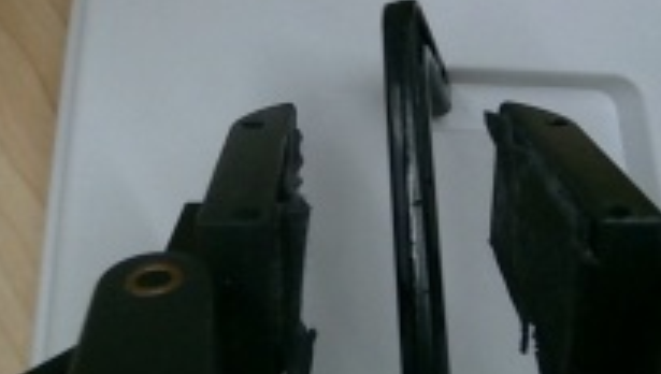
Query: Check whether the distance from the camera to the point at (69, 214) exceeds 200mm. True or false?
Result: false
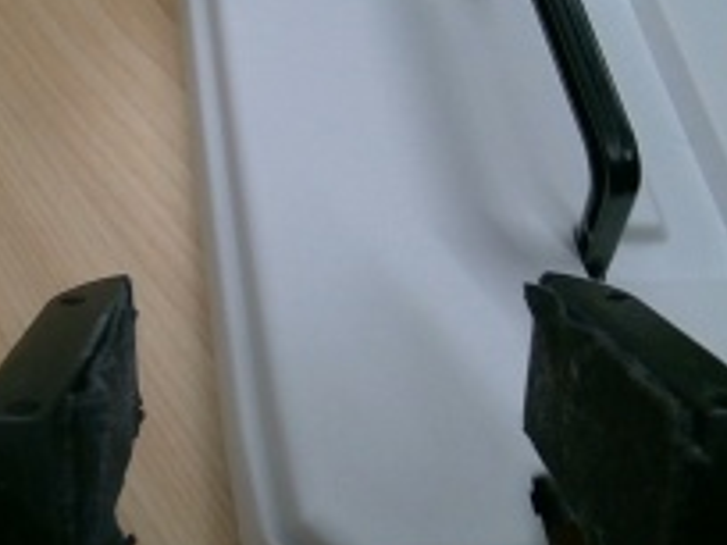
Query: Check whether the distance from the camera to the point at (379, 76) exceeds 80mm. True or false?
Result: true
